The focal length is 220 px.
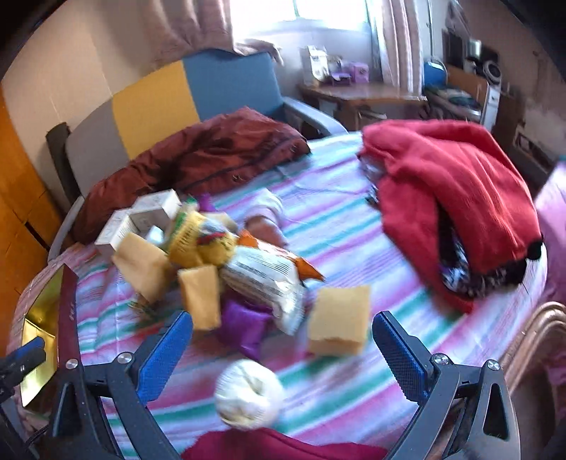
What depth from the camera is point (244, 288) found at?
0.21 m

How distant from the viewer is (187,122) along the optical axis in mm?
763

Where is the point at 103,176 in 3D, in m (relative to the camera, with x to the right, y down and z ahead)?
(-0.881, -0.351, 0.759)

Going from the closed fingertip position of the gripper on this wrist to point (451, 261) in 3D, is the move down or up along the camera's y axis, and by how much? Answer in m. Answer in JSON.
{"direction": "up", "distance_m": 0.021}

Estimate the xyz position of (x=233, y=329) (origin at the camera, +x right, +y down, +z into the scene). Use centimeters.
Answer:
(-4.7, 7.9, 19.7)

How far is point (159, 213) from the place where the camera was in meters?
0.34

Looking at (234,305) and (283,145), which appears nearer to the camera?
(234,305)

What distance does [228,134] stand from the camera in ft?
1.27

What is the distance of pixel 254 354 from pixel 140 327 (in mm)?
177

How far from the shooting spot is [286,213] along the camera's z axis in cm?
34.5

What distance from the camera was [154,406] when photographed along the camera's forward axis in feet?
0.56

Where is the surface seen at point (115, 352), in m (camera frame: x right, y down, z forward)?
(-0.239, 0.150, 0.217)

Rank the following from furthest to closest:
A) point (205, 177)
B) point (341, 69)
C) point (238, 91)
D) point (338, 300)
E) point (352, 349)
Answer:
point (341, 69) → point (238, 91) → point (205, 177) → point (338, 300) → point (352, 349)

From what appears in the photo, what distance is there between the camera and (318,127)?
617 mm

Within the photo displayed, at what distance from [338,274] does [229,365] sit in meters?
0.17

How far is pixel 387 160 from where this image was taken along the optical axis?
318 millimetres

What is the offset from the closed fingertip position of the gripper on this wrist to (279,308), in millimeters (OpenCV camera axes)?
(-3, 19, 69)

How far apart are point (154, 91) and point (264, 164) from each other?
0.76 meters

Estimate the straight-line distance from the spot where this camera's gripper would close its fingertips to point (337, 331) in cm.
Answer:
7.6

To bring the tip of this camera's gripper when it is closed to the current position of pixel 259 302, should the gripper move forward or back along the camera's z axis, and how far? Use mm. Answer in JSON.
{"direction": "forward", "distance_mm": 74}

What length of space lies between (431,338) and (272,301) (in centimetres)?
17.9

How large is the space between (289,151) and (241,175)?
106mm

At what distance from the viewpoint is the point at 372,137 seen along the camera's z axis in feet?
1.16

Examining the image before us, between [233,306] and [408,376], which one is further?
[233,306]

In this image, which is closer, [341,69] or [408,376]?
[408,376]

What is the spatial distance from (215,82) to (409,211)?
909 millimetres

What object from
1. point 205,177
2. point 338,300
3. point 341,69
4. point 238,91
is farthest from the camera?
point 341,69
